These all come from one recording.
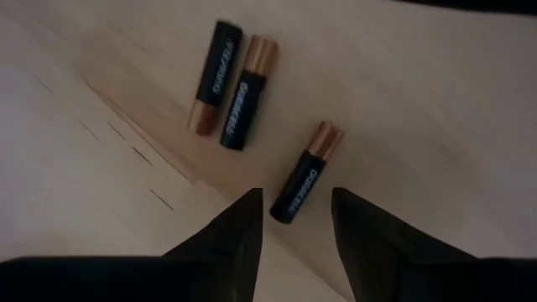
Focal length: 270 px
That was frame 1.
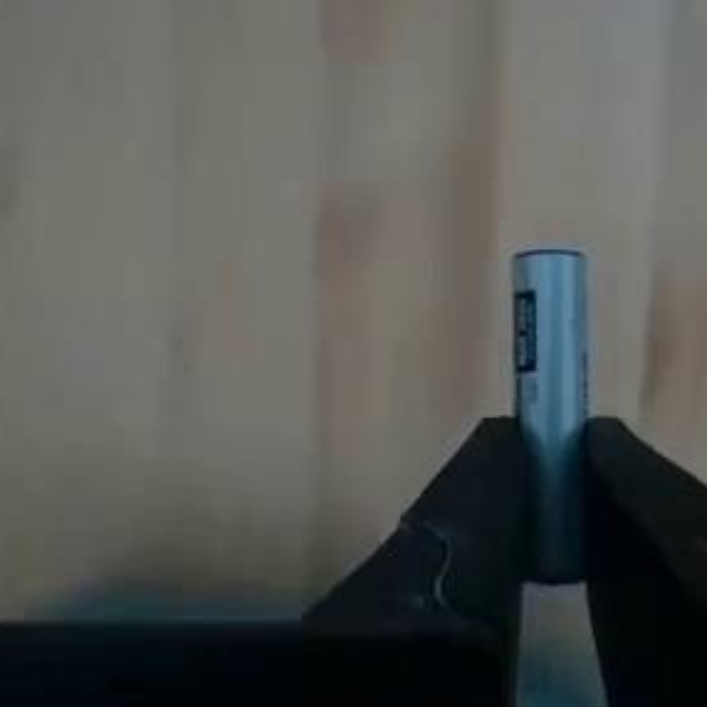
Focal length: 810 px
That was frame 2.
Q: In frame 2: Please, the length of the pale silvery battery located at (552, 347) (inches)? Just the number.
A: 1.7
